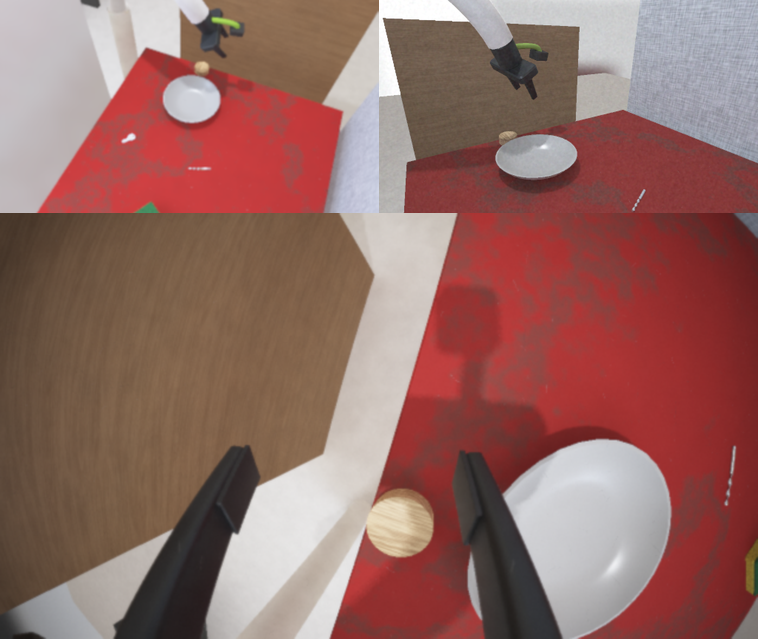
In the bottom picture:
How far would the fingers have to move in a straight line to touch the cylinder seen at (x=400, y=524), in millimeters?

About 127 millimeters.

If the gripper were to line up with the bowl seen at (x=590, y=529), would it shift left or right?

Right.

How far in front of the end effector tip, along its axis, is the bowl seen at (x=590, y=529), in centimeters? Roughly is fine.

About 4 centimeters.

